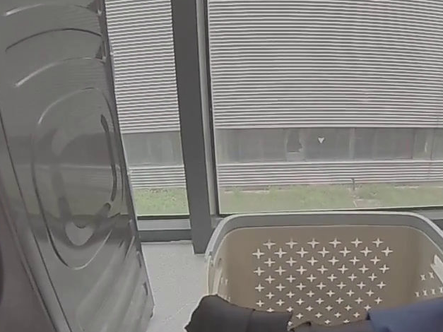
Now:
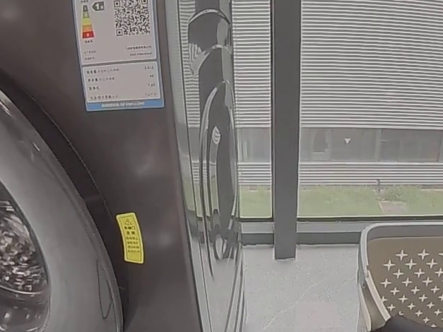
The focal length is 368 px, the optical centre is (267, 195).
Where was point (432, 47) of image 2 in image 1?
[341, 43]
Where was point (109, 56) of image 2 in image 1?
out of view
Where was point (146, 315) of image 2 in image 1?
[0, 290]
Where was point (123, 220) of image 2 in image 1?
out of view
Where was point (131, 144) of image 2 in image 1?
out of view
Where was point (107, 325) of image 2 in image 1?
out of view
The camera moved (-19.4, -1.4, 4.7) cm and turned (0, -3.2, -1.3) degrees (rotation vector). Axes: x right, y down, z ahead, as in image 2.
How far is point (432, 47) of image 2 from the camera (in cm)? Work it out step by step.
In image 1: (341, 43)
Lens distortion: too large to triangulate
Estimated depth ~ 98.9 cm
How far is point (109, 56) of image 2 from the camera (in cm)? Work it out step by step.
In image 1: out of view, so can't triangulate
Estimated depth ~ 25.9 cm
